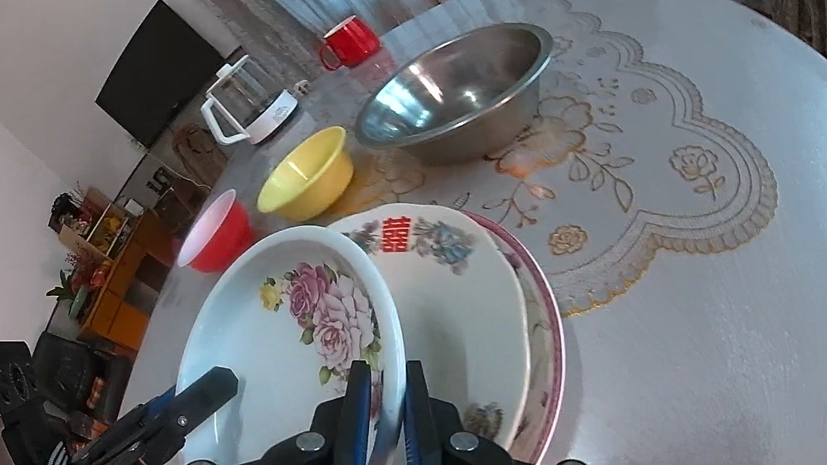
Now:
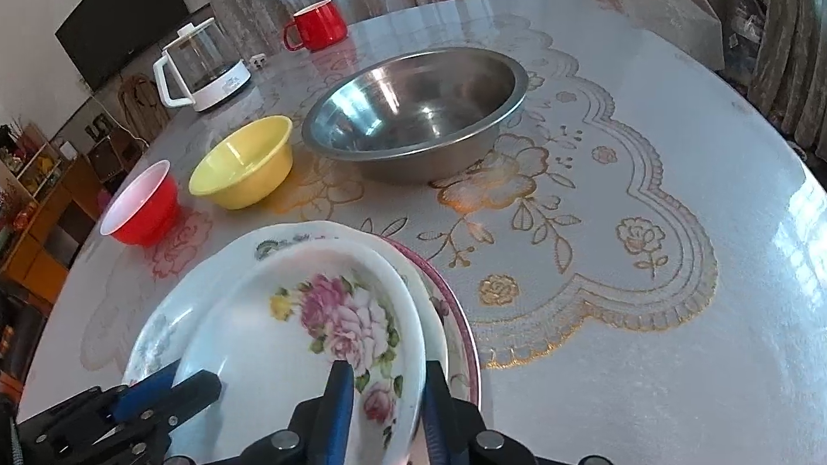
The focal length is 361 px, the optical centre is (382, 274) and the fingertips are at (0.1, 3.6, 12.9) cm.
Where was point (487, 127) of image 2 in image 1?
[521, 90]
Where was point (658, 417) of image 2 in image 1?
[746, 338]
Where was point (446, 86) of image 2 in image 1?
[481, 67]
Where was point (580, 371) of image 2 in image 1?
[661, 303]
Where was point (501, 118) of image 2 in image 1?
[532, 79]
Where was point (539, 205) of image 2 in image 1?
[592, 155]
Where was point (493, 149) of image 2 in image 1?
[538, 113]
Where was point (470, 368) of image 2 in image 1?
[550, 317]
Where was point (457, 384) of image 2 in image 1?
[540, 332]
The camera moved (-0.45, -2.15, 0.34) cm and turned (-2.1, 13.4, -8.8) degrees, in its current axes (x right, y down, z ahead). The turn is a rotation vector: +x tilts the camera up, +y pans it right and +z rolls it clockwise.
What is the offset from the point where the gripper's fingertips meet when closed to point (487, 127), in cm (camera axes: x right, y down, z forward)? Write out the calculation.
Same point in image 1: (521, 90)
Lens distortion: too large to triangulate
Estimated depth ≈ 18.7 cm
Right of the camera ≈ 6.0 cm
Down from the camera ≈ -8.3 cm
Offset = (right, down, depth) - fingertips = (6.0, -8.3, 18.7) - (0.1, 3.6, 12.9) = (5.9, -11.9, 5.8) cm
Would closing now pinch that exact spot? no
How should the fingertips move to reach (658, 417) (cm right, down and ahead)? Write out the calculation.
Same point in image 1: (746, 338)
Lens distortion: too large to triangulate
Estimated depth ≈ 11.8 cm
Right of the camera ≈ 12.5 cm
Down from the camera ≈ 6.5 cm
Offset = (right, down, depth) - fingertips = (12.5, 6.5, 11.8) - (0.1, 3.6, 12.9) = (12.4, 2.9, -1.1) cm
Would closing now pinch that exact spot? no
